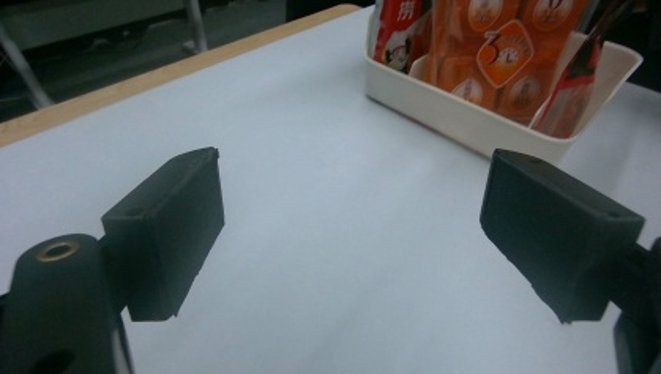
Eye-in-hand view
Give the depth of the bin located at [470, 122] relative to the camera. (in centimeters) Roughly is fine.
about 32 cm
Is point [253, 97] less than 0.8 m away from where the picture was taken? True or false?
true
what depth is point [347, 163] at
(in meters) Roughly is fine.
about 0.32 m
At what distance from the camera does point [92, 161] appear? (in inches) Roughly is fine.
about 12 in
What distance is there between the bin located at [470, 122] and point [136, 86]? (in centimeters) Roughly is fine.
about 39 cm
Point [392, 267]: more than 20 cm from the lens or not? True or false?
true
